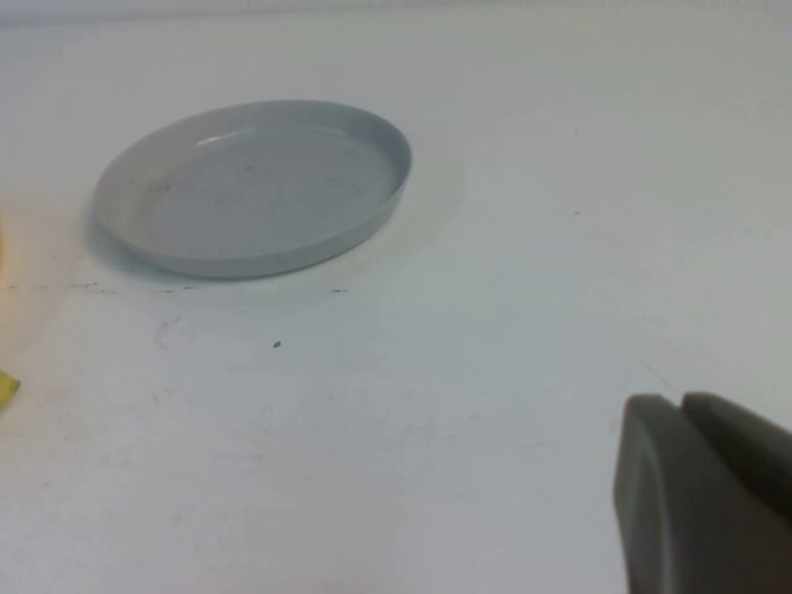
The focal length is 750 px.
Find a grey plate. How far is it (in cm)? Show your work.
Pixel: (270, 186)
Edges: (96, 215), (409, 165)
Size in pixels = sqrt((409 - 96)**2 + (215 - 165)**2) = 317 px
Physical size ~ 17.8 cm
Depth = focal length * physical size / size in pixels = 750 * 17.8 / 317 = 42.1 cm
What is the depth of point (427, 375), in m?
0.323
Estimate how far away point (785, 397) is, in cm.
30.2
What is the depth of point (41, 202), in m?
0.462
